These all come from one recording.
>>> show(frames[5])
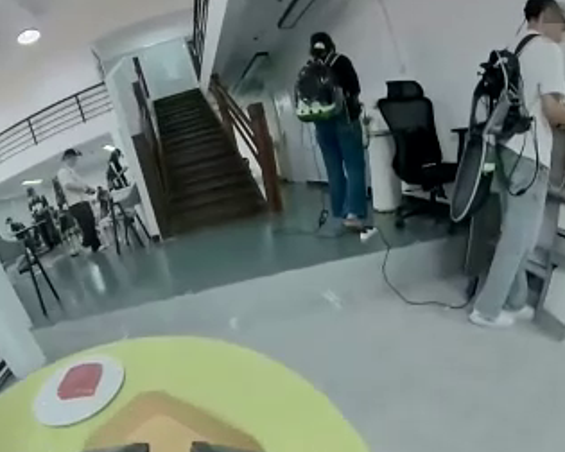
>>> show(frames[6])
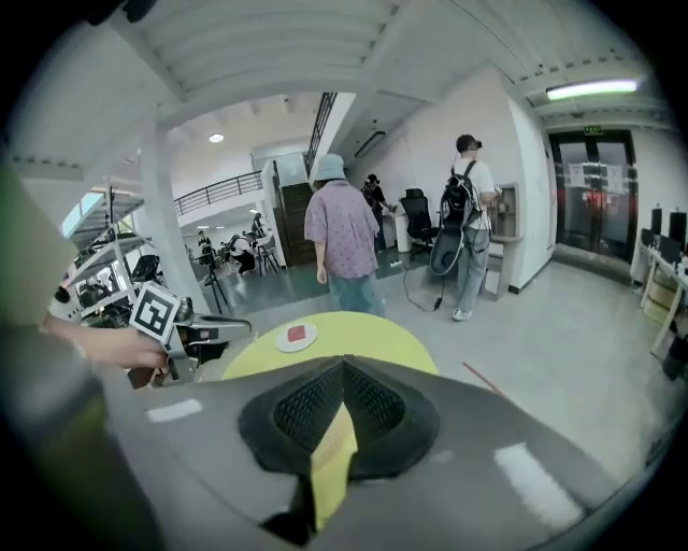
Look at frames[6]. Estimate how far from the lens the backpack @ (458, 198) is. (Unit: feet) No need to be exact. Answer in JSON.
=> {"answer_ft": 4}
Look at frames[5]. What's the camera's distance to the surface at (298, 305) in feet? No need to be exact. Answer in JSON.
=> {"answer_ft": 6}
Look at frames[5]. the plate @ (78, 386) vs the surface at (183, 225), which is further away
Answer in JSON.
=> {"answer": "surface at (183, 225)"}
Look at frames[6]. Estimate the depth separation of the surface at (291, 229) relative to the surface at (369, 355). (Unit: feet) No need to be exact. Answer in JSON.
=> {"answer_ft": 13}
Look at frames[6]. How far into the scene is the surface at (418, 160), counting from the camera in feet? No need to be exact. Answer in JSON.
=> {"answer_ft": 8}
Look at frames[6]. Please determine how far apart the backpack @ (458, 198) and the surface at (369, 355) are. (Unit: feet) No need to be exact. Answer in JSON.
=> {"answer_ft": 5}
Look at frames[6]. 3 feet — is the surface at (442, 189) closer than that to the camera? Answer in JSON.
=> {"answer": false}
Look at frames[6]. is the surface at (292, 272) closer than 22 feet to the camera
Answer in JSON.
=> {"answer": true}
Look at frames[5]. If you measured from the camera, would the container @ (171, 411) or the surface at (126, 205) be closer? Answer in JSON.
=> {"answer": "container @ (171, 411)"}
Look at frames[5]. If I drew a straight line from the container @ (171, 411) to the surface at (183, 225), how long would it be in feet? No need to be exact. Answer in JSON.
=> {"answer_ft": 11}
